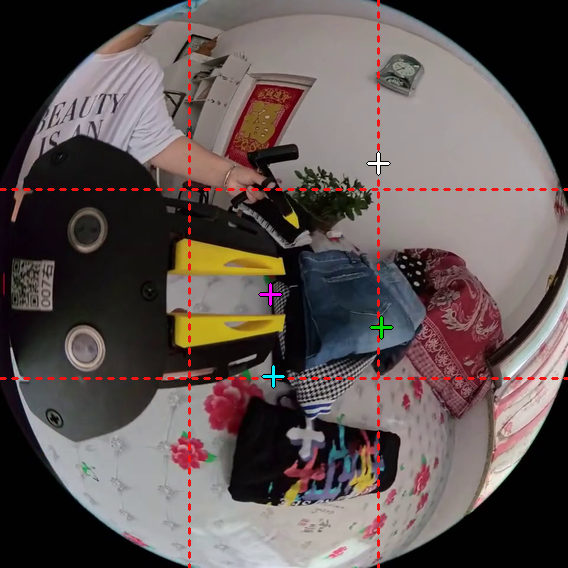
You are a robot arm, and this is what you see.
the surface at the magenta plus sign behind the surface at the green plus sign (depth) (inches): 9.4
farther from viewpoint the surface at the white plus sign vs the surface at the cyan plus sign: surface at the white plus sign
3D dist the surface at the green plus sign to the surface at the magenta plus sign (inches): 15.8
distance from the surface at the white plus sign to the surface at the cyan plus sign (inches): 60.9
